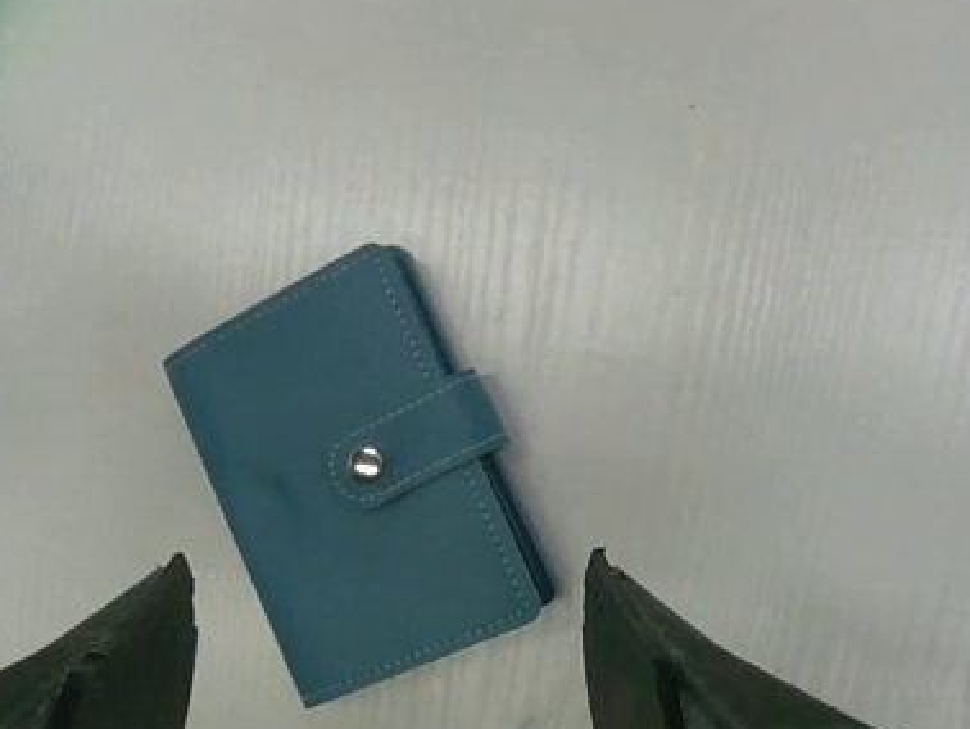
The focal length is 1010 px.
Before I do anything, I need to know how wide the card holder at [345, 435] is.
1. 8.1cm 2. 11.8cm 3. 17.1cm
1. 8.1cm
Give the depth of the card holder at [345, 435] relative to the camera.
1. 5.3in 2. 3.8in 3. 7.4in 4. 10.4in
4. 10.4in
